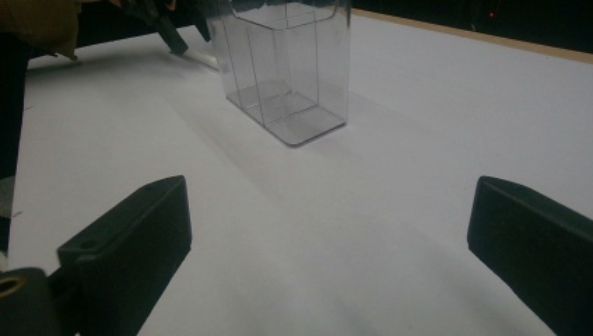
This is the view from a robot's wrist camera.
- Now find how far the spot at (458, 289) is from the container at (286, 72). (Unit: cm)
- 15.4 cm
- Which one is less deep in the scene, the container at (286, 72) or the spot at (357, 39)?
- The container at (286, 72)
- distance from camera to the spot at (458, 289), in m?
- 0.139 m
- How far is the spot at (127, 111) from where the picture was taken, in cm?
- 30.5 cm
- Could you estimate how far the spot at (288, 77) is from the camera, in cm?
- 19.9 cm
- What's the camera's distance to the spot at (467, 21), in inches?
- 70.7 in
